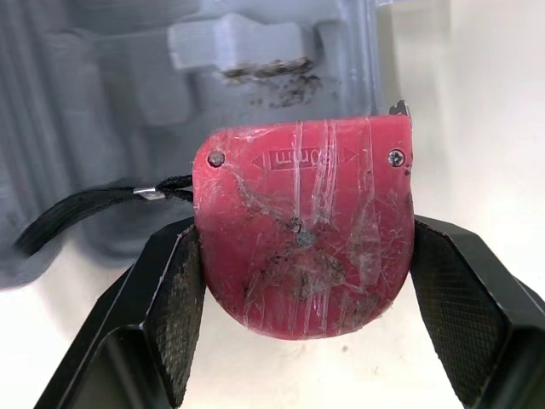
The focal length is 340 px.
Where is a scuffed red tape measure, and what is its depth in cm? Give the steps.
Pixel: (305, 217)
Edges: (300, 122), (313, 337)
Size in the image = √((313 - 300)² + (337 - 122)²) = 215 px
Actual size ≈ 5.6 cm
Depth = focal length × actual size / size in the image = 340 × 5.6 / 215 = 8.9 cm
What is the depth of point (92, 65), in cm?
11.6
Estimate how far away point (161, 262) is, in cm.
6.9
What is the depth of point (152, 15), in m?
0.122
